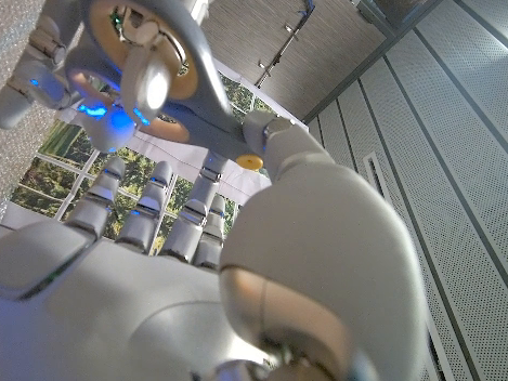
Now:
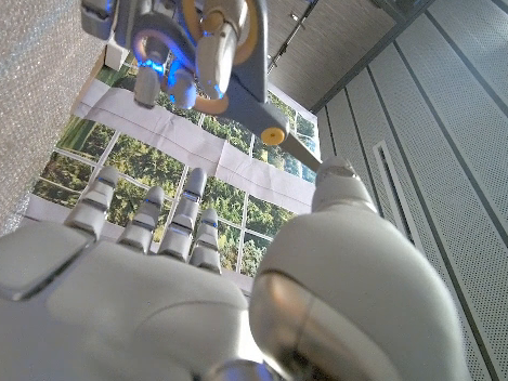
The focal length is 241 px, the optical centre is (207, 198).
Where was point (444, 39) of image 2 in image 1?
[431, 55]
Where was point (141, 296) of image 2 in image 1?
moved
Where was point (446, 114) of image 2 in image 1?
[434, 127]
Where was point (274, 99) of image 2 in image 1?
[266, 108]
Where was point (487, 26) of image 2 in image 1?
[472, 44]
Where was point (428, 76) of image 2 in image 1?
[416, 90]
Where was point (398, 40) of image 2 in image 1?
[387, 55]
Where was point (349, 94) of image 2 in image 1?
[340, 105]
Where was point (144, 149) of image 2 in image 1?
[132, 157]
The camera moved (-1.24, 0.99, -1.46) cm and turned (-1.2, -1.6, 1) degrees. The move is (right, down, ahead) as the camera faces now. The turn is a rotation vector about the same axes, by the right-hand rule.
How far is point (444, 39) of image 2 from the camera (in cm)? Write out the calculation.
Same point in image 1: (431, 55)
Lens distortion: small, but non-square pixels can throw off triangulation
Estimated depth ≈ 137.7 cm
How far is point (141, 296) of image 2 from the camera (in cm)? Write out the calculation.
Same point in image 1: it moved, so can't triangulate
Estimated depth ≈ 6.3 cm
